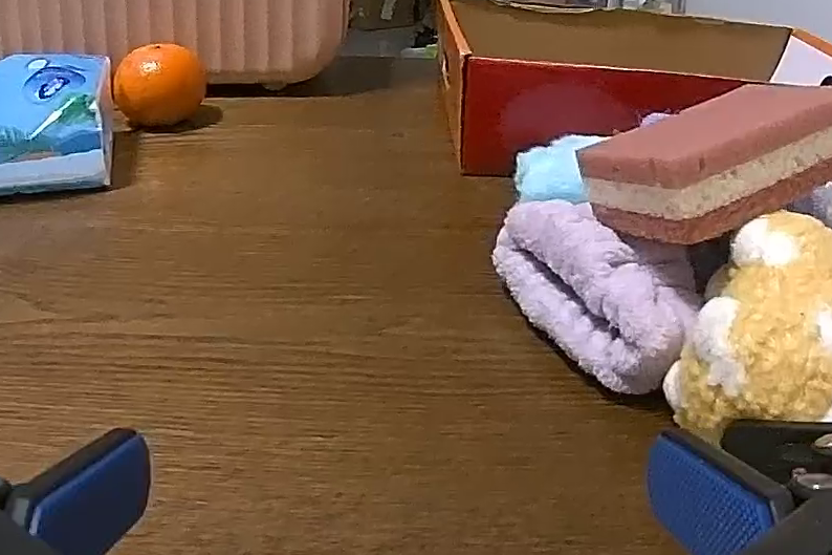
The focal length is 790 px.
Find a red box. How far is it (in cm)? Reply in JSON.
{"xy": [616, 88], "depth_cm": 42.8}
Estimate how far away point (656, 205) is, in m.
0.26
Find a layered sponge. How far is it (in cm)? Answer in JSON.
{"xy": [724, 159], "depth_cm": 24.9}
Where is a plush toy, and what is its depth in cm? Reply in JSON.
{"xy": [773, 317], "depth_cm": 21.5}
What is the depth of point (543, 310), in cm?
29.4
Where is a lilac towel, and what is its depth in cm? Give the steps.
Location: (588, 296)
Edge pixels: (560, 349), (617, 236)
Size in pixels = sqrt((617 - 560)^2 + (349 - 236)^2) = 127 px
Actual size ≈ 4.7 cm
Distance from the camera = focal length * actual size / size in pixels = 790 * 4.7 / 127 = 29.2 cm
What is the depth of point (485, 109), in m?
0.43
